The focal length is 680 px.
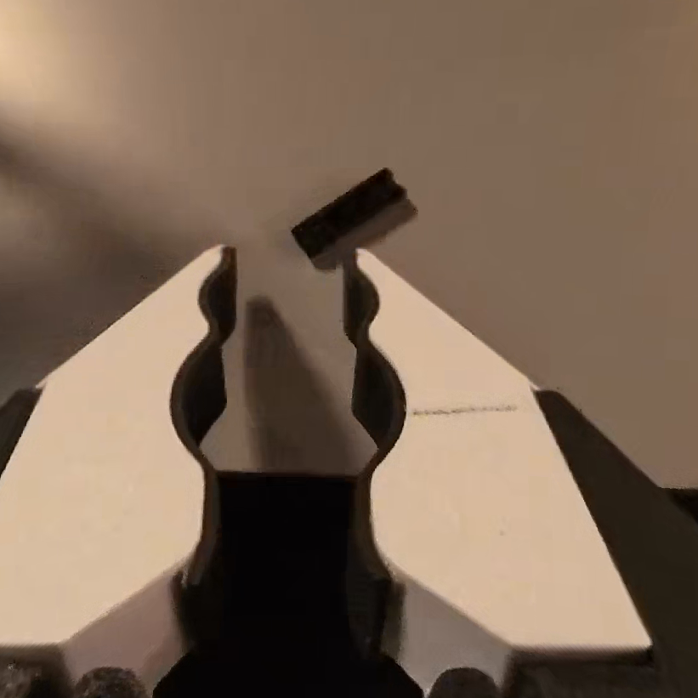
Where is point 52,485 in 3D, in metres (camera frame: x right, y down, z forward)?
(-0.035, 0.016, 0.079)

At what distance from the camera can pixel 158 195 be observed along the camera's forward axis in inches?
6.44

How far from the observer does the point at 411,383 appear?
9.8 cm

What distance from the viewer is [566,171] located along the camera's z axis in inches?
6.87

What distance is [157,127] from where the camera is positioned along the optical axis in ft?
0.548

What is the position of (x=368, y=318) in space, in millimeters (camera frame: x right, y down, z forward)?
(2, -5, 113)

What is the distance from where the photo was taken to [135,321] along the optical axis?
10.7 cm

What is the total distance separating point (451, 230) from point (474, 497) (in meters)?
0.099

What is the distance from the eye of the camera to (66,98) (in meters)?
0.166

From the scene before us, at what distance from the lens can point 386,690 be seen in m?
0.207

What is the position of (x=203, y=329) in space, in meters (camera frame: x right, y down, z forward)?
(-0.023, -0.003, 0.105)

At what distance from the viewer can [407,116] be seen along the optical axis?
0.174 m

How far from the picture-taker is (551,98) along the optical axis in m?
0.178
